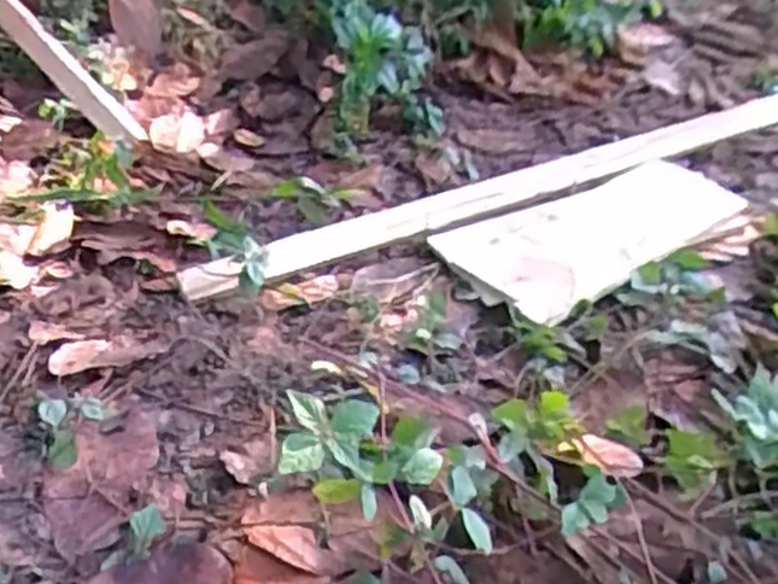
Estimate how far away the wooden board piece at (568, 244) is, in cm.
92.7
